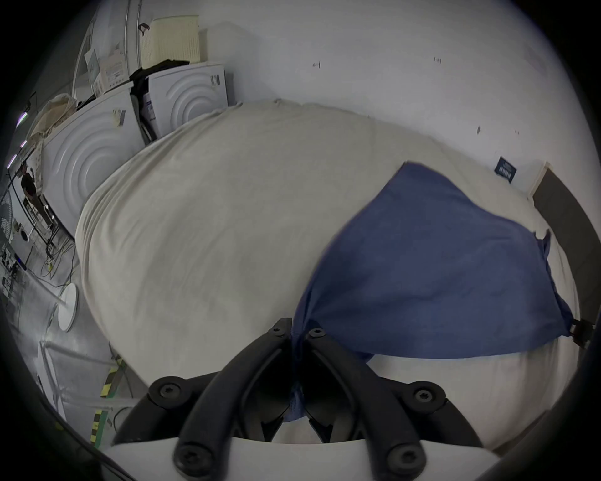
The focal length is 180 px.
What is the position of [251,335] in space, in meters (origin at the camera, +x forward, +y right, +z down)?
(0.137, -0.043, 0.082)

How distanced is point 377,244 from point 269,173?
20.3 cm

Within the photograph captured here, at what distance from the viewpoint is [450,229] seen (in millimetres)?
219

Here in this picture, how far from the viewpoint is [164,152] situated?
0.383 meters

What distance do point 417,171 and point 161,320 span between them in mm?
490

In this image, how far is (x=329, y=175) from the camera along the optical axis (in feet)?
0.930

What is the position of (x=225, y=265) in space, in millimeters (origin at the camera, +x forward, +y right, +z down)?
(179, -81, 26)

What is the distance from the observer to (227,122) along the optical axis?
50.9cm

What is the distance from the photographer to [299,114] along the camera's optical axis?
1.870 feet

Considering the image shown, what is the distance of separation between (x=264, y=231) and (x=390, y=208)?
181 mm

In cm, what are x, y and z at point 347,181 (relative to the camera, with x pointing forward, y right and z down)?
(27.4, 7.7, -9.7)

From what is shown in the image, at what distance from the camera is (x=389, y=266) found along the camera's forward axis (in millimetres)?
185

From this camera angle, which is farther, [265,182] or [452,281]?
[265,182]

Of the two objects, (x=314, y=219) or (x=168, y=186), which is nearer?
(x=314, y=219)

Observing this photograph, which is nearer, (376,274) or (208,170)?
(376,274)

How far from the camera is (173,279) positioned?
0.540 ft

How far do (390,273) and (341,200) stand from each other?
12.1cm

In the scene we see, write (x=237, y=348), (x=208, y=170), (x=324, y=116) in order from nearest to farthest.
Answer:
(x=237, y=348), (x=208, y=170), (x=324, y=116)

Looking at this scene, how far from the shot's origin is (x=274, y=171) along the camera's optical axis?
0.290 metres

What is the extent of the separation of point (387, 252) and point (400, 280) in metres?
0.036

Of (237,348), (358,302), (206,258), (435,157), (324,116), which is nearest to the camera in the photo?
(237,348)

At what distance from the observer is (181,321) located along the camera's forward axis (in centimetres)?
13.9

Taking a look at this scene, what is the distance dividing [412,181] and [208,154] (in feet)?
1.431
